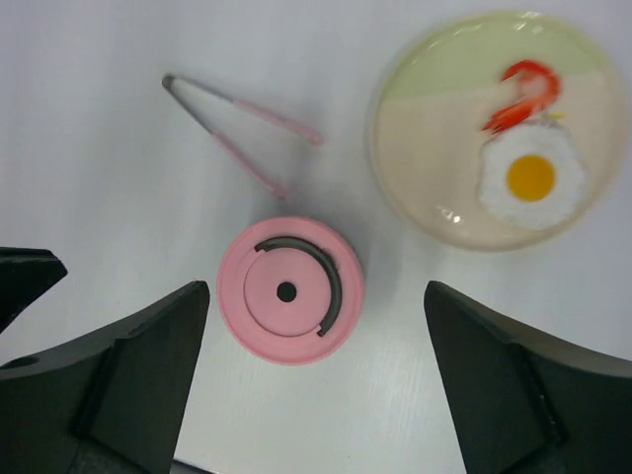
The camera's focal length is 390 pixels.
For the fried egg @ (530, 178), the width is 8.3 centimetres.
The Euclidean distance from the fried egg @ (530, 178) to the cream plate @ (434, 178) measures 7.9 centimetres.
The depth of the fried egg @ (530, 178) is 32.8 centimetres.
